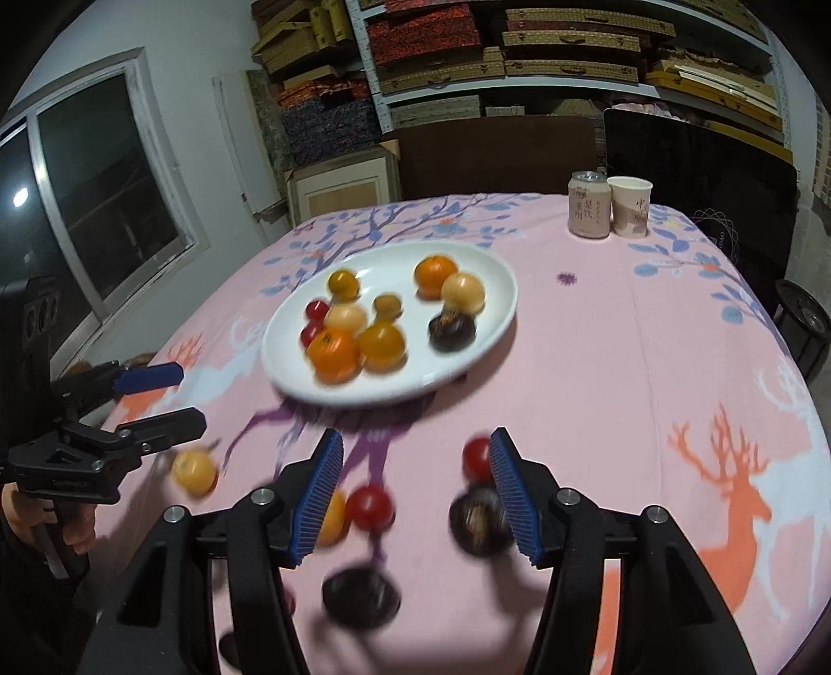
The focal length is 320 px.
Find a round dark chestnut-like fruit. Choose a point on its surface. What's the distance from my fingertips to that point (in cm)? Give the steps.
Where the fingertips would meet: pixel (420, 442), depth ≈ 12.9 cm
Round dark chestnut-like fruit: pixel (451, 331), depth ≈ 25.9 cm
Ahead = object depth − fingertip depth = 25.9 − 12.9 = 13.0 cm
Right of the fingertips ≈ 2.6 cm
Down from the fingertips ≈ -5.5 cm
Total distance = √(ahead² + right² + down²) = √(13.0² + 2.6² + (-5.5)²) = 14.4 cm
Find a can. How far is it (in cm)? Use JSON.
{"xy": [590, 193], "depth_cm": 35.0}
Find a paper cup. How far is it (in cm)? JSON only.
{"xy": [630, 193], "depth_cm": 33.1}
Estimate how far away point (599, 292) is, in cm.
30.2
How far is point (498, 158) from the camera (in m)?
1.091
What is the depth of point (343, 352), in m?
0.254
